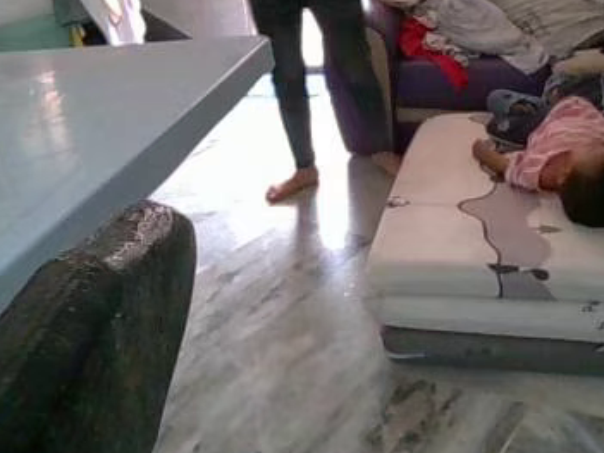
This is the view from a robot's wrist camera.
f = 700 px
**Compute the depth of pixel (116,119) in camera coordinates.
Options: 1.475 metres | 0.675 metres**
0.675 metres

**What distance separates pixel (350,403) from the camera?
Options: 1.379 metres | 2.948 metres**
1.379 metres

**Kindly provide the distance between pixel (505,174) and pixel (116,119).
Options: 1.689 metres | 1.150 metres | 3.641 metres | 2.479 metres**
1.150 metres

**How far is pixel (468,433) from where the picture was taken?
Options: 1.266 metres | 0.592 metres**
1.266 metres

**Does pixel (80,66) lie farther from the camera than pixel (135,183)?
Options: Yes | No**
Yes

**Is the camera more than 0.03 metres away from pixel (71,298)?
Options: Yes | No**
Yes

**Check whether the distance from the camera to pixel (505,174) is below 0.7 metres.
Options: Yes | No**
No

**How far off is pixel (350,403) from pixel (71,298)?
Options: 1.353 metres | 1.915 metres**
1.353 metres

